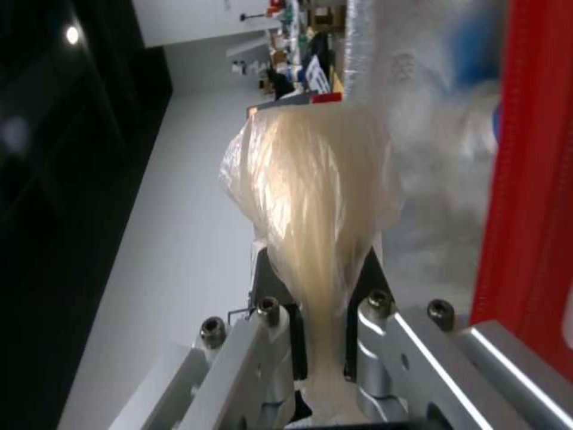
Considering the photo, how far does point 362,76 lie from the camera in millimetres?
280
